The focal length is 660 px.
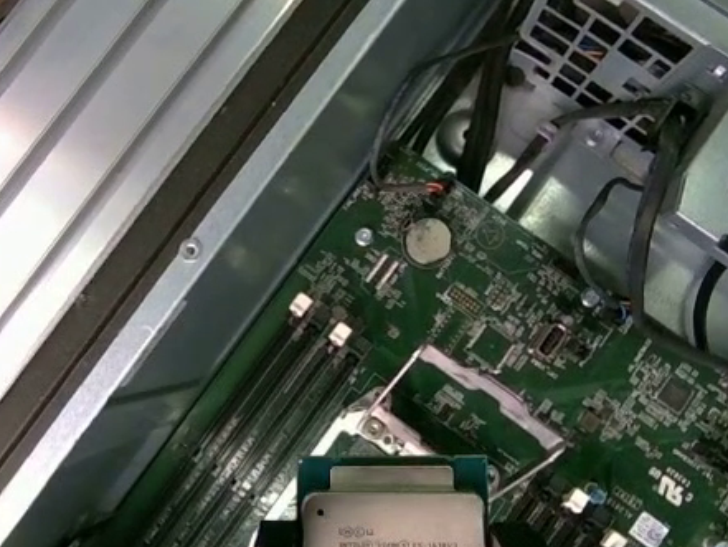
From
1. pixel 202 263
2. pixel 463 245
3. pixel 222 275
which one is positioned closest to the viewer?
pixel 202 263

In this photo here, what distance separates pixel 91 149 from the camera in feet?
1.060

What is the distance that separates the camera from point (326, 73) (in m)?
0.142

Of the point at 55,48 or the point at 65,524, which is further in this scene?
the point at 55,48

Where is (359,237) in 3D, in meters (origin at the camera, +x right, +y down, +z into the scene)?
(-0.002, -0.016, 0.287)

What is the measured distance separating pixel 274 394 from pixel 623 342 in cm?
15.1

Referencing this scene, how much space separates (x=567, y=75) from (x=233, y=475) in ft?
0.732

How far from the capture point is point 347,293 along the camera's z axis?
286mm

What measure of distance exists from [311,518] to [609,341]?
0.599 ft

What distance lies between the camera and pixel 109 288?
137 millimetres

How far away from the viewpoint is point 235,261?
20.5cm

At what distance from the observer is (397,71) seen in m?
0.235

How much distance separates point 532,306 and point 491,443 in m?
0.061

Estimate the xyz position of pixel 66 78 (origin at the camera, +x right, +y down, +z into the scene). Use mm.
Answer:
(-152, -99, 326)

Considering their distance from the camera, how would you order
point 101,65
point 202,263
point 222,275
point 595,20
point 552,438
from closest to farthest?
point 202,263 → point 222,275 → point 595,20 → point 552,438 → point 101,65

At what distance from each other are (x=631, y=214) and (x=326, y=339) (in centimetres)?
15.1

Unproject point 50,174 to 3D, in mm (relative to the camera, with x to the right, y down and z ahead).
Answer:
(-158, -50, 322)

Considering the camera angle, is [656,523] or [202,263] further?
[656,523]

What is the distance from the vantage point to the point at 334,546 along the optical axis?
5.64 inches

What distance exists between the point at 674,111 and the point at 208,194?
171 millimetres

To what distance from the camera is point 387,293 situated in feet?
0.938

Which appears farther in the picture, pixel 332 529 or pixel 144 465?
pixel 144 465

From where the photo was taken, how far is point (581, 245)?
0.273 meters
